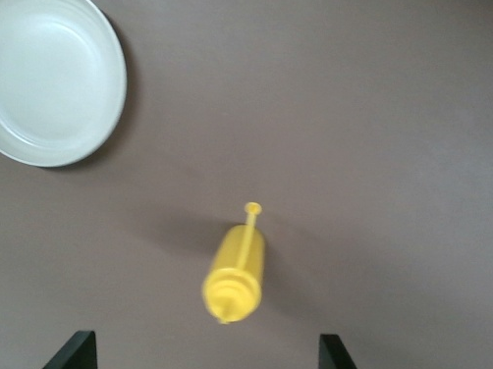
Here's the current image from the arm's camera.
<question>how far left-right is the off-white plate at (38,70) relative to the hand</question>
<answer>21.1 cm left</answer>
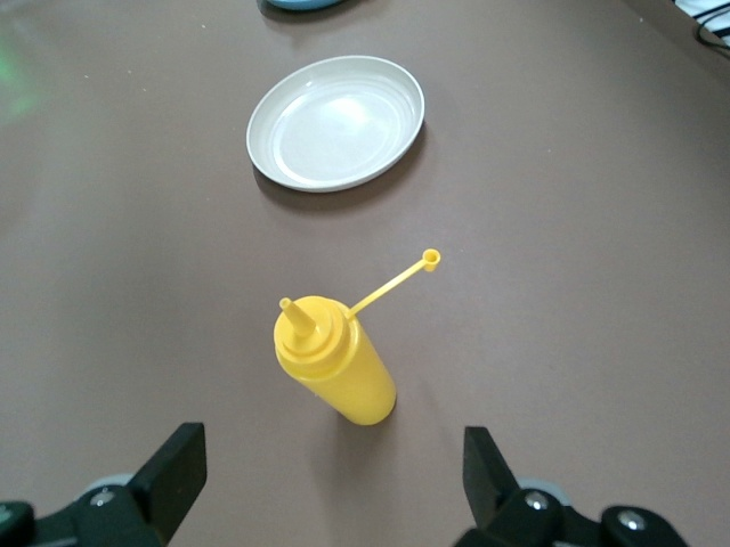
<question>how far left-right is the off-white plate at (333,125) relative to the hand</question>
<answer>2.5 cm left</answer>
